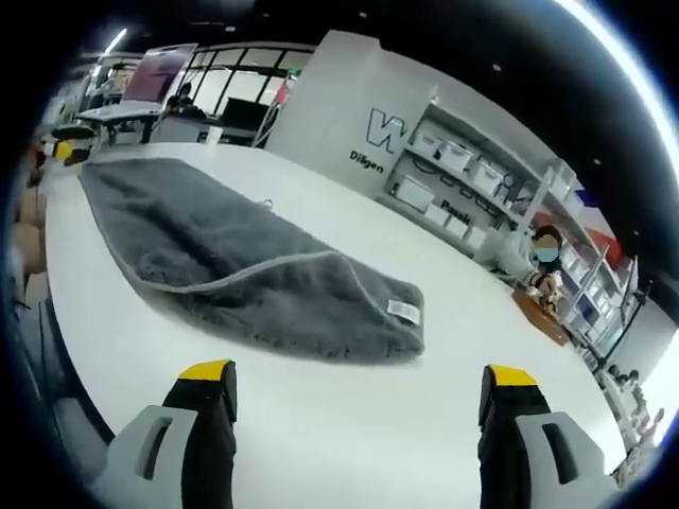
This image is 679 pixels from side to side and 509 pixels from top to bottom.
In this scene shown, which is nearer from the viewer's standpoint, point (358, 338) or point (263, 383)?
point (263, 383)

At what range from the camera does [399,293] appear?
0.351 meters

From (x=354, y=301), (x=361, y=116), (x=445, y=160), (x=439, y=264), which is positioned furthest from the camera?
(x=361, y=116)

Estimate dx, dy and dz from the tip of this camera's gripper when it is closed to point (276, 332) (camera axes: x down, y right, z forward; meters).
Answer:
(0.006, -0.079, 0.060)

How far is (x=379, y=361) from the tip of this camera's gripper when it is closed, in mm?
109

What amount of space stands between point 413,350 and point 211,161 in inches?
28.28

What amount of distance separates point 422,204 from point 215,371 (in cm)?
243.2

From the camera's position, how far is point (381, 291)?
13.10 inches

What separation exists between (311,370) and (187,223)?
23.5 centimetres

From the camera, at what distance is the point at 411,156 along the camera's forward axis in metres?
2.433

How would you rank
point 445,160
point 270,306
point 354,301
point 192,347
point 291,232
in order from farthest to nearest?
point 445,160
point 291,232
point 354,301
point 270,306
point 192,347

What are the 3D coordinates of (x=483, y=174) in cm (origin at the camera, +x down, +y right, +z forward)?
(-87.3, 127.7, 178.3)

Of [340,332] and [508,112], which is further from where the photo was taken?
[508,112]

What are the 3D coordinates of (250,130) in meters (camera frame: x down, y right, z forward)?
(-1.813, -1.368, 2.433)

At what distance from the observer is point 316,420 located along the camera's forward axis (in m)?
0.139

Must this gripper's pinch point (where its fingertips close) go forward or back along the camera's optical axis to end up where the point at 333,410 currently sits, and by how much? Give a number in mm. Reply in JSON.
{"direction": "forward", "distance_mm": 25}

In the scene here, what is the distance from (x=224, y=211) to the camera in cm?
32.3

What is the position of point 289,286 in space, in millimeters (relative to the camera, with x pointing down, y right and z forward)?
(24, -67, 233)

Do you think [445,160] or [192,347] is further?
[445,160]

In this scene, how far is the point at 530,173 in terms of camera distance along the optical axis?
166.1 centimetres

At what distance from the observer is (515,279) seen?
3.892 feet

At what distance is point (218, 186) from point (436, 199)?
8.588 feet

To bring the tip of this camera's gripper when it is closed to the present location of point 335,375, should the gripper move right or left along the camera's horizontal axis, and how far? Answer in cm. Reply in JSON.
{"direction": "left", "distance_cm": 2.6}

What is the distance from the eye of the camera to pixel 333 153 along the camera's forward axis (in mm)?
2613

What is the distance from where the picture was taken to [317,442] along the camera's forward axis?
0.403 feet

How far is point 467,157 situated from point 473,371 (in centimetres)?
207.6

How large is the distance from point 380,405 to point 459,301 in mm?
387
